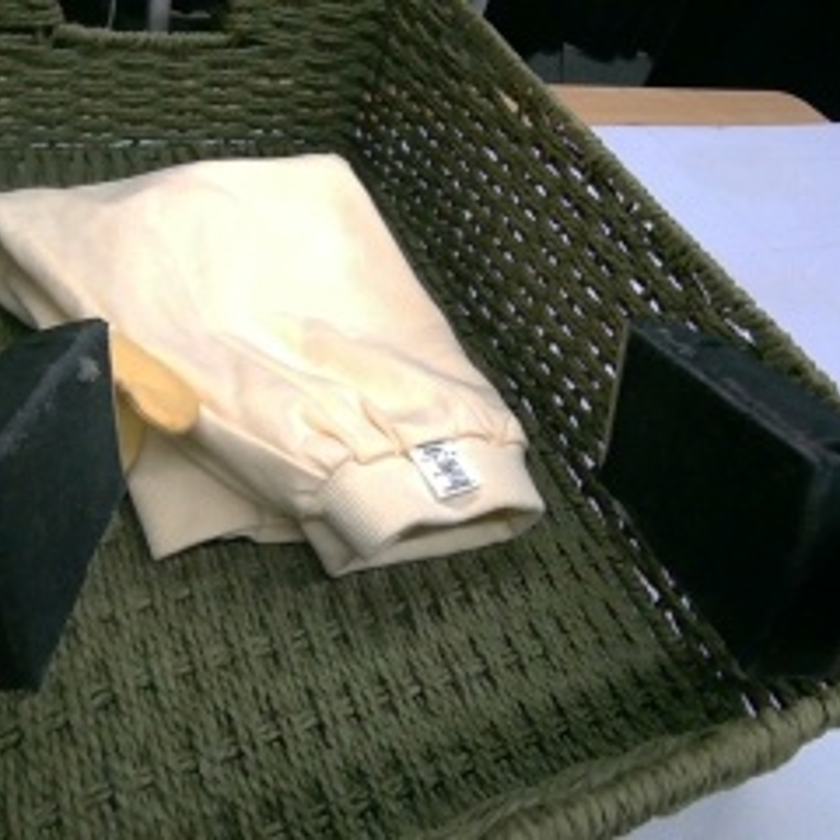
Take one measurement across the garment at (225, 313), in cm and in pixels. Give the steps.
Physical span ≈ 18.7 cm
Endpoints: (138, 176), (386, 566)
Span in pixels = √((386 - 138)² + (566 - 176)²) = 462 px
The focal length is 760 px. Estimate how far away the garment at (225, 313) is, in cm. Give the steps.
Depth = focal length · physical span / span in pixels = 760 · 18.7 / 462 = 30.8 cm
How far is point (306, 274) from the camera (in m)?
0.317
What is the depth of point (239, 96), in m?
0.406
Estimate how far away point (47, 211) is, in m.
0.290
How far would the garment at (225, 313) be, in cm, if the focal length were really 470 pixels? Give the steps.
Depth = focal length · physical span / span in pixels = 470 · 18.7 / 462 = 19.0 cm
